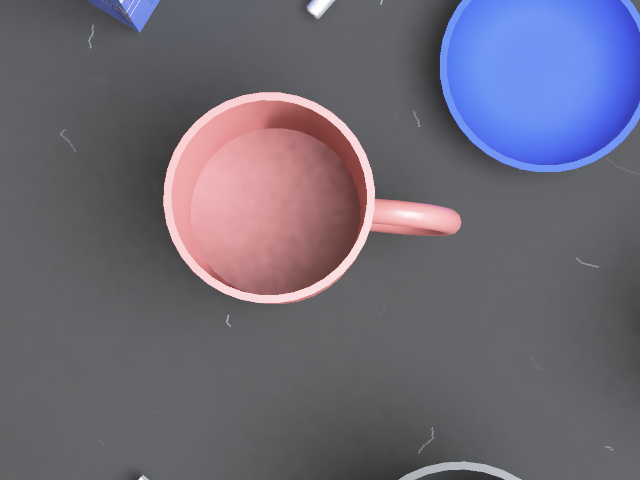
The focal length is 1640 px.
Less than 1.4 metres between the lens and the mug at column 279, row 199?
Yes.
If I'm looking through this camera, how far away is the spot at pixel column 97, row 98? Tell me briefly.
Roughly 0.722 metres from the viewpoint.
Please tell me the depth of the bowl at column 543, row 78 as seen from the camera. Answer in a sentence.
I'd say 0.718 metres.
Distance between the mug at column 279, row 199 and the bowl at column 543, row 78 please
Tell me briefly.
approx 0.127 metres
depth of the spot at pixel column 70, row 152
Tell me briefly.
Depth: 0.721 metres.
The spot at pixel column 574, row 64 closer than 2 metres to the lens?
Yes.
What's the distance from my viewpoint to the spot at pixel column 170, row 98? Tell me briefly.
0.722 metres from the camera.
